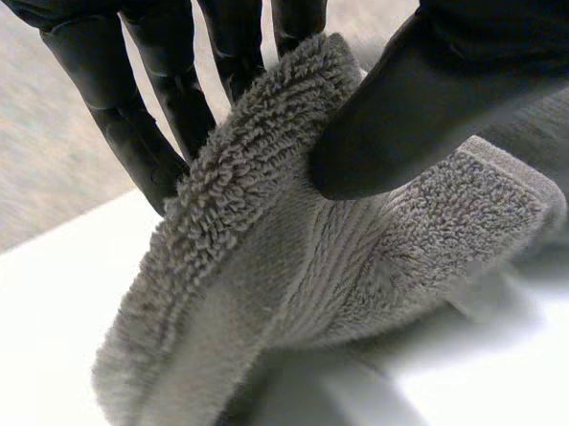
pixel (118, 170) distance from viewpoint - 679 mm
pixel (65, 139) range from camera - 632 mm
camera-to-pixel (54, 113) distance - 616 mm
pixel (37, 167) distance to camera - 626 mm
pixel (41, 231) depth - 651 mm
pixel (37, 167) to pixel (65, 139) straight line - 65 mm
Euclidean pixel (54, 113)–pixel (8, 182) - 136 mm
